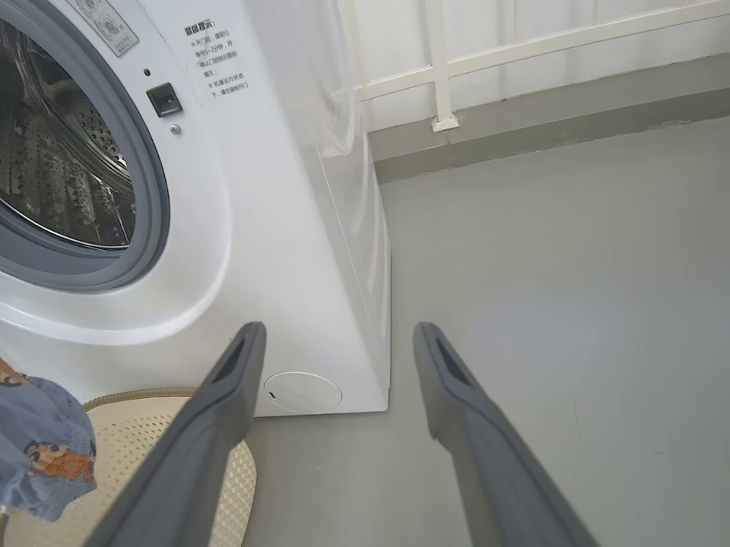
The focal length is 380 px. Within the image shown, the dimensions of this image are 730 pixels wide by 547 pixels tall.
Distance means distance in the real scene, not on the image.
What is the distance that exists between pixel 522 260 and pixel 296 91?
0.55 meters

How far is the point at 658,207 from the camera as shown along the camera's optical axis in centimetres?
71.4

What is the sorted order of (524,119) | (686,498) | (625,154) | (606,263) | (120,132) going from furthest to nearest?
(524,119) > (625,154) > (606,263) > (686,498) > (120,132)

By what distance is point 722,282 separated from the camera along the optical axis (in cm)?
56.5

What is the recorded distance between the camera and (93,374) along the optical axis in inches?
19.38

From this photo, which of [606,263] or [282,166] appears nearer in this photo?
[282,166]

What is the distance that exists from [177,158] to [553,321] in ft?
1.82

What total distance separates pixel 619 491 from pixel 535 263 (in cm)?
37.5

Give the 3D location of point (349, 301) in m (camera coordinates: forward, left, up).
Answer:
(0.389, 0.016, -0.030)

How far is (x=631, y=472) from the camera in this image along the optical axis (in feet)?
1.37

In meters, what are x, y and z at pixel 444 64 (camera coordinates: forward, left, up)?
(0.938, -0.197, 0.519)

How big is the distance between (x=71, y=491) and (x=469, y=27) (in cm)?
110.3

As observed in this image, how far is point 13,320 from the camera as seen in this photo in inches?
17.01

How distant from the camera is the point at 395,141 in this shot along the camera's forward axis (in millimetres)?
1054

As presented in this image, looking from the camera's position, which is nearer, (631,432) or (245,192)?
(245,192)

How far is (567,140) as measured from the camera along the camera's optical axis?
946mm

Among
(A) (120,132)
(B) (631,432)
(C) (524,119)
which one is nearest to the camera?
(A) (120,132)

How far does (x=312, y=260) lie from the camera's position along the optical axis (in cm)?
35.1

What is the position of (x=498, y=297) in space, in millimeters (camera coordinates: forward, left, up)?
(649, -223, -41)

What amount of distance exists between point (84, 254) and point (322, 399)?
374 millimetres

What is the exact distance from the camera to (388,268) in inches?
28.29

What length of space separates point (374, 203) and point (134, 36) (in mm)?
421

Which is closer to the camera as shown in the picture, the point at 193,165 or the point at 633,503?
the point at 193,165
